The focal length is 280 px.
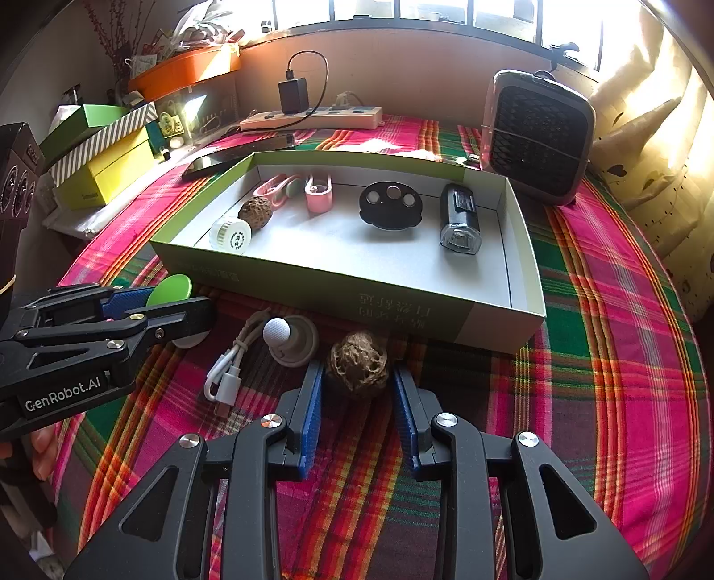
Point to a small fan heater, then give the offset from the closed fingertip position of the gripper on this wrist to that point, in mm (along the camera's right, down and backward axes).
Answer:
(540, 138), offset (175, -190, -54)

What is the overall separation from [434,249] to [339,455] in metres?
0.141

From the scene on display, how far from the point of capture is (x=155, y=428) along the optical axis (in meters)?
0.108

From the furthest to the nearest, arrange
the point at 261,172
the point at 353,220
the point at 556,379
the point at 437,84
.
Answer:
the point at 437,84
the point at 261,172
the point at 353,220
the point at 556,379

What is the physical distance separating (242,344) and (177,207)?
0.229 metres

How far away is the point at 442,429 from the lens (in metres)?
0.073

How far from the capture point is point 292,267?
0.407 feet

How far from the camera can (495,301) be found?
0.495ft

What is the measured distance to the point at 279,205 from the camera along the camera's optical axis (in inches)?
8.63

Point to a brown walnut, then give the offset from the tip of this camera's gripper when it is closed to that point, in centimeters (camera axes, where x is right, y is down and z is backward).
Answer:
(357, 364), offset (0.0, -1.1, 2.5)

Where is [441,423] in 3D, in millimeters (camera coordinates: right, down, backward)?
(26, 38, -75)

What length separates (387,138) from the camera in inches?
13.51

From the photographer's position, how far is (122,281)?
0.182 m

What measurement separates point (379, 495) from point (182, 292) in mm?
138

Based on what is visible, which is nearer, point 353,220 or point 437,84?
point 353,220

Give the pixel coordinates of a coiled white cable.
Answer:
(227, 370)

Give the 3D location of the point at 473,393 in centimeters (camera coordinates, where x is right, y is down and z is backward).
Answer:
(5.7, 4.6, -11.9)

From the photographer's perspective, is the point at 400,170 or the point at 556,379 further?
the point at 400,170

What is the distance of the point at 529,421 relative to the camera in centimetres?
10.6

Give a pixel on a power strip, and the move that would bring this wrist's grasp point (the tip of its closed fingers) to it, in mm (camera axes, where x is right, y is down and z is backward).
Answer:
[313,118], offset (-70, -332, -248)
